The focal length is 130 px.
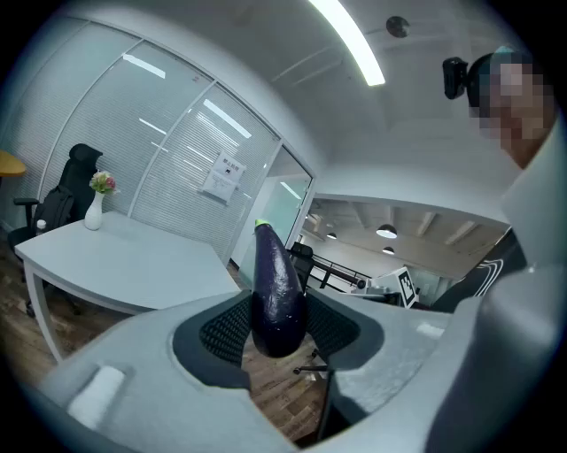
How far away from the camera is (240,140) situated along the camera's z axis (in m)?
1.431

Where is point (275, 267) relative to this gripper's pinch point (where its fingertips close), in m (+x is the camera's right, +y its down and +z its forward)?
(-0.014, -0.015, 0.008)

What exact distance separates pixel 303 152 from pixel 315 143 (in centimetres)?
47.0

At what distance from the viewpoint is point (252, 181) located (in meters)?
1.665

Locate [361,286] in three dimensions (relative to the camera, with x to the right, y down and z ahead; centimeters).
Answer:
(15.8, 12.3, 23.2)

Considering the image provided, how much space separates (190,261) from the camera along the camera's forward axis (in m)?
0.761

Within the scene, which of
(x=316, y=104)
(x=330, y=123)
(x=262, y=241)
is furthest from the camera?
(x=330, y=123)

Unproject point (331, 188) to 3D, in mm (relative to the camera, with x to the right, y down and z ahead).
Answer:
(905, -673, 2325)

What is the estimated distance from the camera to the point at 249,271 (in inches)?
103.62

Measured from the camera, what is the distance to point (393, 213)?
4.391 meters

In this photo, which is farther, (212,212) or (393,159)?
(393,159)

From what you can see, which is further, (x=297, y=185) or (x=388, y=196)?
(x=297, y=185)

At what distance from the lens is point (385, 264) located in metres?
5.013

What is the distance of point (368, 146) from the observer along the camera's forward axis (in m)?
2.100

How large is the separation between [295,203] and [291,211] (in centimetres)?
19.3

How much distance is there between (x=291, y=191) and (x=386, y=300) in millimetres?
2427

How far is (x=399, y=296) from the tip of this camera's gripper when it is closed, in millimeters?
201

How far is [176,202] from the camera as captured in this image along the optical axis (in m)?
1.119

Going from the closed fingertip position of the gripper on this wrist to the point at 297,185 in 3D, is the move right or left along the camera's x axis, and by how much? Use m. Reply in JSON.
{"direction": "right", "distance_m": 0.275}

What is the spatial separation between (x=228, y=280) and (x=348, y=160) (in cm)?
279.3

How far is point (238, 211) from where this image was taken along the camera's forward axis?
1.605 m

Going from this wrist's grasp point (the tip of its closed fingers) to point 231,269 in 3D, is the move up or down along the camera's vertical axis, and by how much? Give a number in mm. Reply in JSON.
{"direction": "down", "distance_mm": 1000}

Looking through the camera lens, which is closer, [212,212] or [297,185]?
[212,212]

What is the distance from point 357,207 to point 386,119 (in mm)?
3742

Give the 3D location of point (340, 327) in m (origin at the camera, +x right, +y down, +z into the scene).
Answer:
(0.035, 0.063, 0.066)

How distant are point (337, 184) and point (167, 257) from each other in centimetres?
252.5

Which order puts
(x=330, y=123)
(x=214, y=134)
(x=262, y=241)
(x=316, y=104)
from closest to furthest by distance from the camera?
(x=262, y=241), (x=214, y=134), (x=316, y=104), (x=330, y=123)
